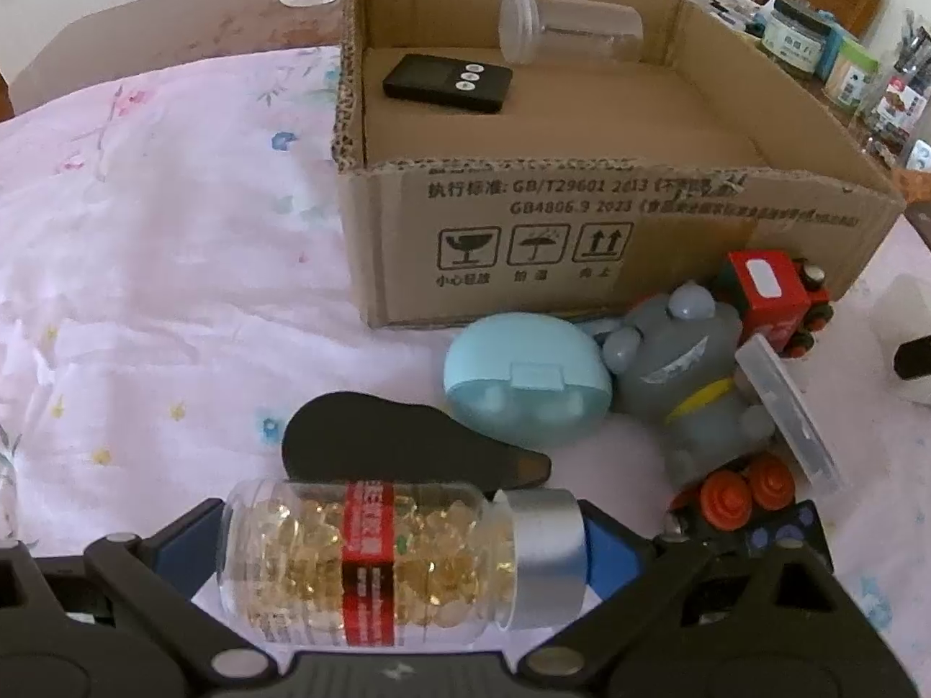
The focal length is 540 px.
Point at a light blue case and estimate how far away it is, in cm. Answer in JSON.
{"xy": [525, 380], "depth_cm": 17.1}
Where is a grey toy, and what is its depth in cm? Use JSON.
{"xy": [669, 357], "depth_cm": 15.4}
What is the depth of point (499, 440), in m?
0.172
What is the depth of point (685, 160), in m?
0.249
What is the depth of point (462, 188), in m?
0.149
